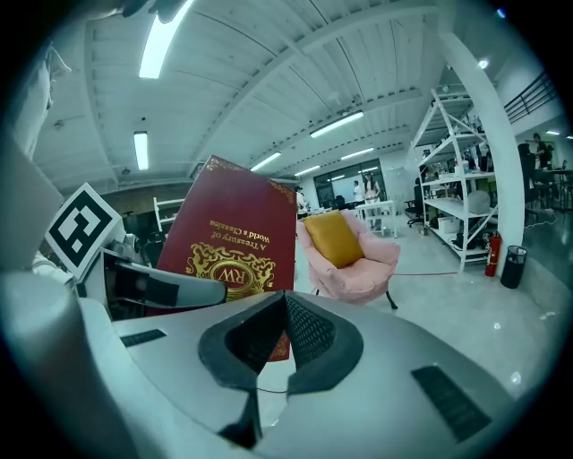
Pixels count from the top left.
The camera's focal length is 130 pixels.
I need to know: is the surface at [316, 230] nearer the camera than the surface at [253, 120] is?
yes
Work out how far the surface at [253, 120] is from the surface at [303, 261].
2.94 m
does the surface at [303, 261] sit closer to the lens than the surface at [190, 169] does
yes
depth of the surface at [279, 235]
0.20 m
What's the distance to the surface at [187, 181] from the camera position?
3.40 m
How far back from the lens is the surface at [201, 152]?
2.52 m
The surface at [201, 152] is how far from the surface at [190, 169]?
1.02 m
